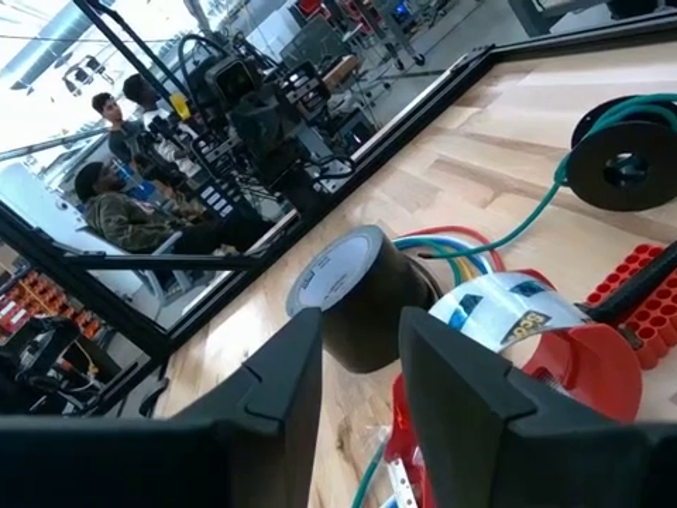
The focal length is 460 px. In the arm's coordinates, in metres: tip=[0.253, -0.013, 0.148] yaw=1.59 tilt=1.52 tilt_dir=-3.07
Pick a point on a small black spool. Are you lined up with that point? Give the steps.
Small black spool: pixel (629, 162)
Going straight down, the gripper lands: below the picture
Error right in the picture: about 0.138 m
Error up in the picture: about 0.198 m
Picture right, in the arm's axes = (cos(yaw), sin(yaw)) = (cos(1.59), sin(1.59)) = (-0.019, 1.000)
Picture up, in the arm's axes = (-sin(yaw), cos(yaw)) = (-1.000, -0.019)
Move = error right * picture right + error up * picture up = 0.138 * (-0.019, 1.000) + 0.198 * (-1.000, -0.019) = (-0.201, 0.134) m
New position = tip + move = (0.253, -0.013) + (-0.201, 0.134) = (0.052, 0.121) m
Distance to move = sqrt((-0.201)^2 + 0.134^2) = 0.242 m
Lined up (within 0.02 m)? 0.242 >= 0.02, so no
